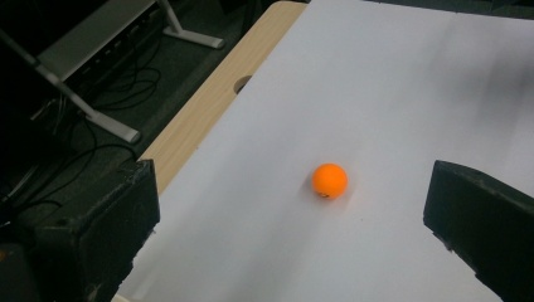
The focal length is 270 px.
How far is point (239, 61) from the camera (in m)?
0.523
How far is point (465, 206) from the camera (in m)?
0.069
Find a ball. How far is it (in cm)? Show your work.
Location: (329, 181)
Edge pixels: (311, 181), (348, 181)
Span in pixels = 348 − 311 = 37 px
True span ≈ 4.1 cm
Distance = focal length × true span / span in pixels = 270 × 4.1 / 37 = 29.9 cm
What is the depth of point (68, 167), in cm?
138.1
